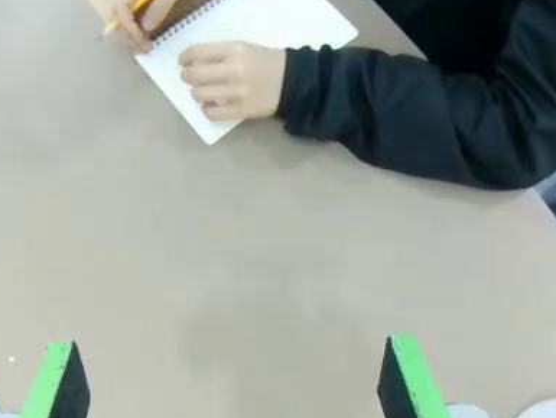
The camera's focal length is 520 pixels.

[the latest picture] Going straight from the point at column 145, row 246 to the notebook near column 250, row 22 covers twenty-seven centimetres.
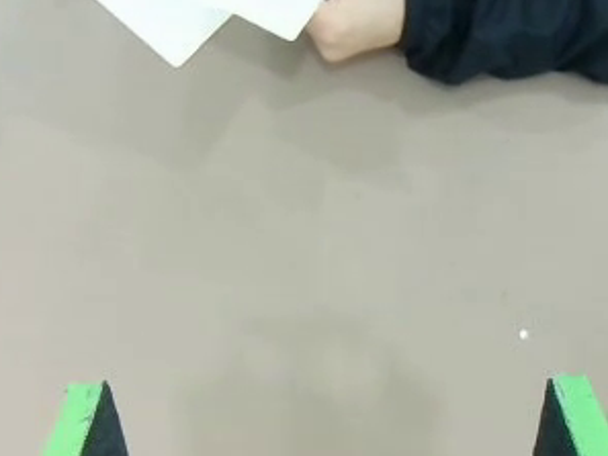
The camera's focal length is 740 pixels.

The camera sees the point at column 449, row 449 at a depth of forty-nine centimetres.
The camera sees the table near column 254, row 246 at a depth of fifty-three centimetres.
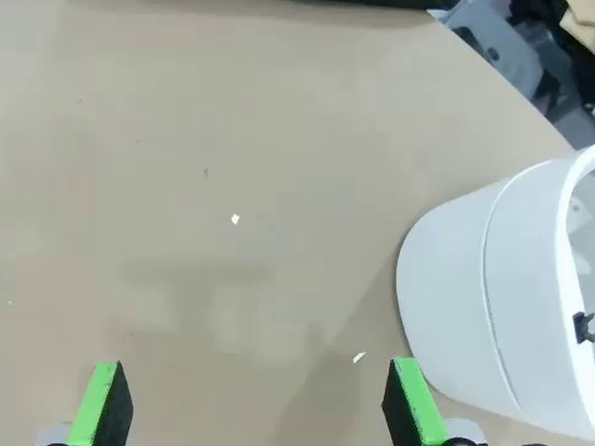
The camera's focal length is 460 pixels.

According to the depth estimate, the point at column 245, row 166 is twenty-six centimetres from the camera.
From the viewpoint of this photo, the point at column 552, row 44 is one hundred centimetres away.
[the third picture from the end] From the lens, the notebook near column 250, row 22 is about fifty-six centimetres away.
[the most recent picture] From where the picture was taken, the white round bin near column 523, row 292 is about sixteen centimetres away.
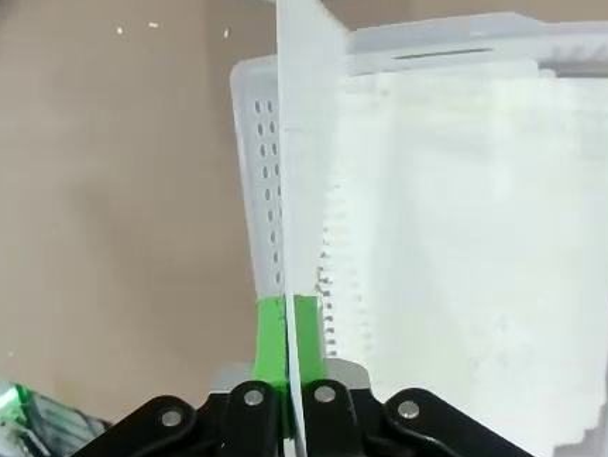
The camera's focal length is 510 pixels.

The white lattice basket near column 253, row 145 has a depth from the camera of thirty centimetres.
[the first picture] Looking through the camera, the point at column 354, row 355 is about forty-nine centimetres away.
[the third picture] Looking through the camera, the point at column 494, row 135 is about thirty-one centimetres away.
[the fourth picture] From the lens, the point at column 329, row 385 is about eleven centimetres away.
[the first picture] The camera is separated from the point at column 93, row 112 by fifty-five centimetres.
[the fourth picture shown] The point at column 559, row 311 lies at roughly twenty-eight centimetres from the camera.
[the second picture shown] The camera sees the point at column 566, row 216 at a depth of fifty-three centimetres.
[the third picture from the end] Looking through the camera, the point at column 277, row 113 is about fifty-five centimetres away.
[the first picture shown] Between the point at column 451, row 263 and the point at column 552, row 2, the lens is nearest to the point at column 552, row 2.
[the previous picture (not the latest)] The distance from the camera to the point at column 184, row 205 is twenty-five centimetres.
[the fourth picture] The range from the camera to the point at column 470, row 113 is twenty-eight centimetres.
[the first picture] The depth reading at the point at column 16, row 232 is fifty-two centimetres.
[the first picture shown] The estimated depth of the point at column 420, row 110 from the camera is forty-seven centimetres.
